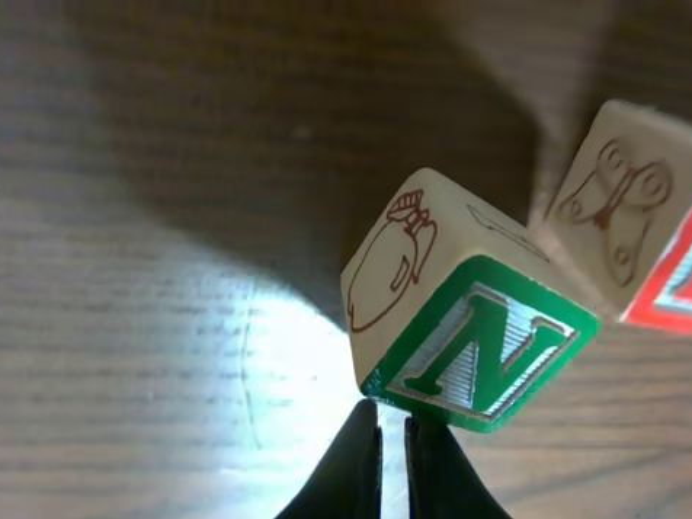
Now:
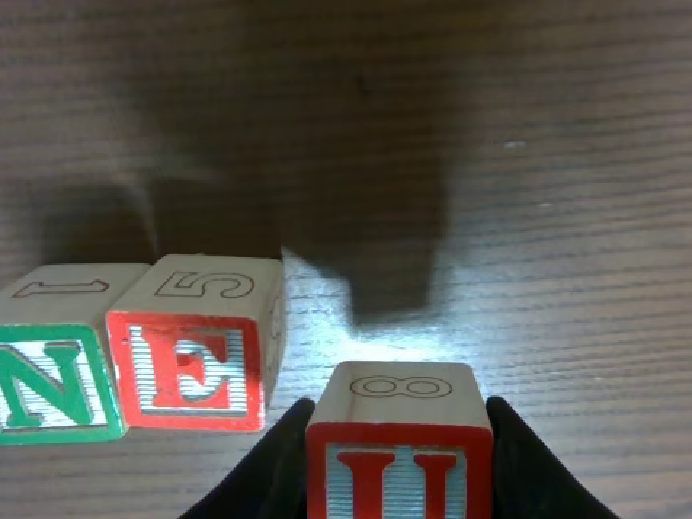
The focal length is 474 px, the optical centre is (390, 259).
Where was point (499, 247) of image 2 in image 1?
out of view
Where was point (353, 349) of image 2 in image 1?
out of view
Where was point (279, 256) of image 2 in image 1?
out of view
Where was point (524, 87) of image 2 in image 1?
out of view
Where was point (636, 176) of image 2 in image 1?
out of view
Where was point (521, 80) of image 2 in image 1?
out of view
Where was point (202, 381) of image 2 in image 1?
out of view
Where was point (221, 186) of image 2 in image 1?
out of view
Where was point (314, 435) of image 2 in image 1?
on the gripper
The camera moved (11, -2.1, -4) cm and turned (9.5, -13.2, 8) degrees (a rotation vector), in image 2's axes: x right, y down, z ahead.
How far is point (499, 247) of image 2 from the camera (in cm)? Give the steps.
In image 1: out of view, so can't triangulate
Depth ≈ 12.2 cm
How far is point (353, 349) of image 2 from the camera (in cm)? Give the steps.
In image 1: out of view, so can't triangulate
Depth ≈ 13.1 cm
